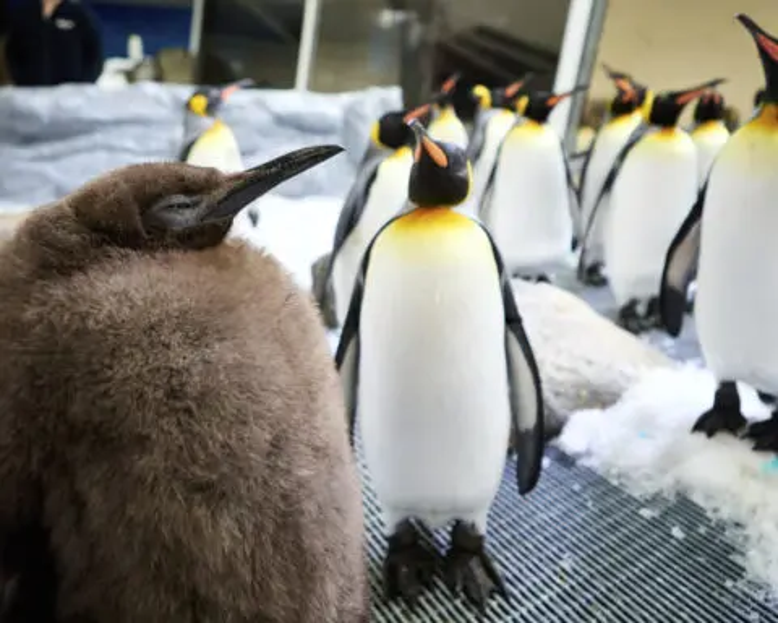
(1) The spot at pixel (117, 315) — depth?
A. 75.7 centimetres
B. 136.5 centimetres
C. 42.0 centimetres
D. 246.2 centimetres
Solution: B
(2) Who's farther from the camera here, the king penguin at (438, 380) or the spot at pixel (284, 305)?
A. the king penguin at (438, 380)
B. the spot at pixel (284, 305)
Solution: A
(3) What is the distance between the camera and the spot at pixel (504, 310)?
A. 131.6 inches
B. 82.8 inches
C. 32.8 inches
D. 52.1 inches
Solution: B
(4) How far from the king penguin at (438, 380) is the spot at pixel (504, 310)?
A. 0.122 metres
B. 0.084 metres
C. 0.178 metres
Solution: C
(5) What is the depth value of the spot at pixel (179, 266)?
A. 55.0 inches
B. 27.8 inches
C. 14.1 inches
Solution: A
